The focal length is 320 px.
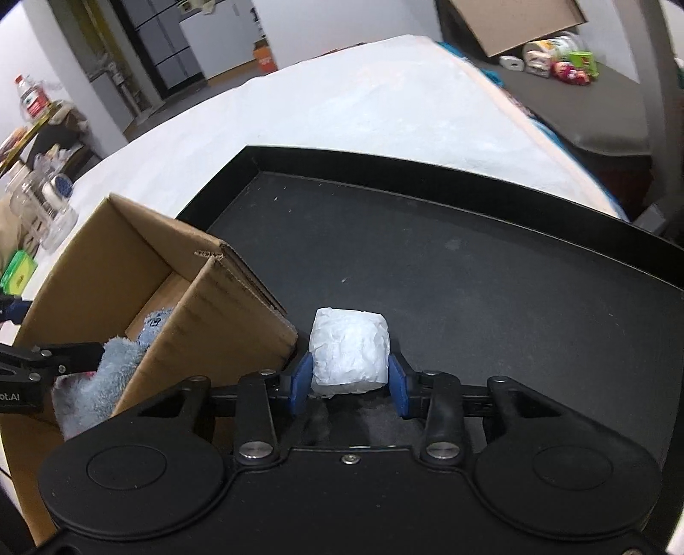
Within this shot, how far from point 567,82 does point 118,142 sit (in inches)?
83.19

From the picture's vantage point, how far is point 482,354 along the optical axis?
163mm

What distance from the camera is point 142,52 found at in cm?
195.8

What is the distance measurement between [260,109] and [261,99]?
5.0 cm

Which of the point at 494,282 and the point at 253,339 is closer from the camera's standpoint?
the point at 253,339

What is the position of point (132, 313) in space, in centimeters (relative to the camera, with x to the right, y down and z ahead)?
(-18.7, 2.7, 22.4)

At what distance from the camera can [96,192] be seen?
498 millimetres

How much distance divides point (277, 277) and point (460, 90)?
12.51 inches

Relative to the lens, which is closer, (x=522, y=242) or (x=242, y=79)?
(x=522, y=242)

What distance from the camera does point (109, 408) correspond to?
4.74 inches

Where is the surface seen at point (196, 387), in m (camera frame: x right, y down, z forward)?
(-0.046, 0.031, 0.082)

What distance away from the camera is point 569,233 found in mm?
176

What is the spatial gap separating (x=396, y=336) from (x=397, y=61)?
0.47 metres

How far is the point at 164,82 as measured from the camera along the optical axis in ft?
7.59

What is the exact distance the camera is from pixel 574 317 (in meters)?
0.16

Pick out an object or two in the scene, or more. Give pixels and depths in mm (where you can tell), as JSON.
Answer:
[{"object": "green packet", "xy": [16, 273]}, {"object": "black tray", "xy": [470, 277], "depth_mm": 189}]

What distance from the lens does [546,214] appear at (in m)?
0.18

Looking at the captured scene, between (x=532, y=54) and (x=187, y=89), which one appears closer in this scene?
(x=532, y=54)
